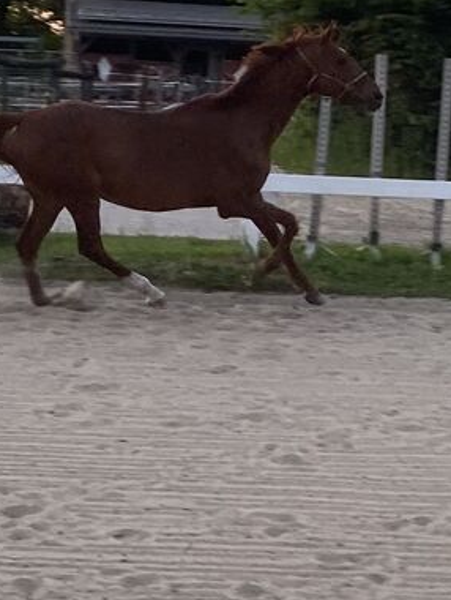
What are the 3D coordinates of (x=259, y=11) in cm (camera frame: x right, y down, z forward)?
(47, -398, 1884)

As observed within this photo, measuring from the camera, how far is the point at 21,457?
5.77 m

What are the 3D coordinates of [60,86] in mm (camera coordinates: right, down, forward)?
(-1683, -2182, 13925)

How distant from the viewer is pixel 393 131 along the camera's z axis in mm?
16422

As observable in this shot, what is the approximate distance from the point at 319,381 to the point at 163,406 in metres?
1.07

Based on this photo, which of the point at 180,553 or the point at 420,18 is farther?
the point at 420,18

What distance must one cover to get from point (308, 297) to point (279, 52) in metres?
1.79

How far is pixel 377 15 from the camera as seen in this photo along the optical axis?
57.8 ft

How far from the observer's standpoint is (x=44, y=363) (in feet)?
25.3

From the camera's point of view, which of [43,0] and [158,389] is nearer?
[158,389]

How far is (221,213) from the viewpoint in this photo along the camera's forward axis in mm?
9778

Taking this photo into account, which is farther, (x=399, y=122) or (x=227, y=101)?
(x=399, y=122)

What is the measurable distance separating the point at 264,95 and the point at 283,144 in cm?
862

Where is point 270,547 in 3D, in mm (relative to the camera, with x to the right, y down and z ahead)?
(157, 861, 4720)

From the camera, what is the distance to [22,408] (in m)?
6.64

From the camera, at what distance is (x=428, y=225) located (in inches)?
586

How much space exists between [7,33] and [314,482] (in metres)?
52.9

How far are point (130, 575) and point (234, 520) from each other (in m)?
0.69

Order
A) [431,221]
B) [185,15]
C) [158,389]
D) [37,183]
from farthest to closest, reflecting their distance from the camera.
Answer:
[185,15]
[431,221]
[37,183]
[158,389]

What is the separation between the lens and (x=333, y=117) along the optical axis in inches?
601

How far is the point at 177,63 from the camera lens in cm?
3299

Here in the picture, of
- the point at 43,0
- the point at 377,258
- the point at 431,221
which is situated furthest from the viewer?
the point at 43,0

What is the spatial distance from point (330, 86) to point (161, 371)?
10.7 ft
